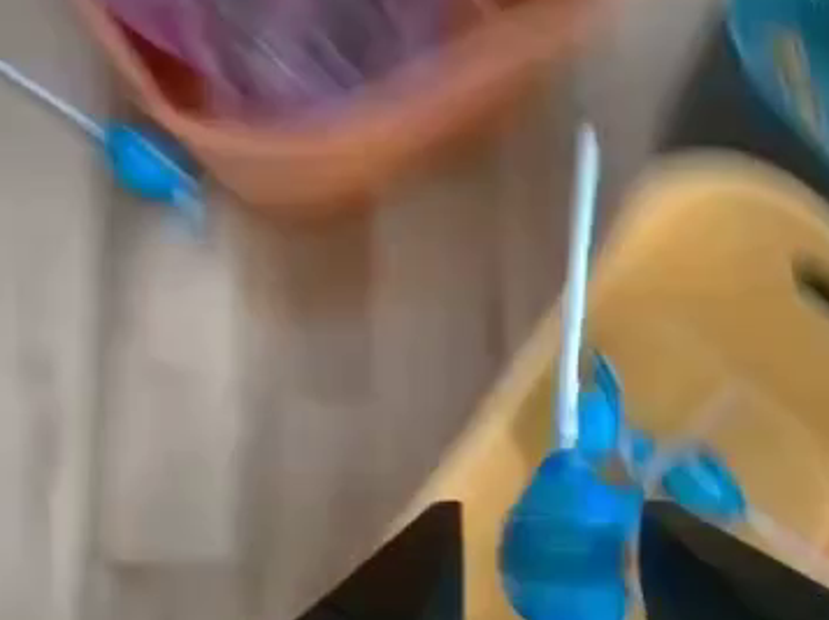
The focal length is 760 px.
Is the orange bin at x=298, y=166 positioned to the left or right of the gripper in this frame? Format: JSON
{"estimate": "left"}
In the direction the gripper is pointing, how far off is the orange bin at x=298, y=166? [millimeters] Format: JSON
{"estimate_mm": 92}
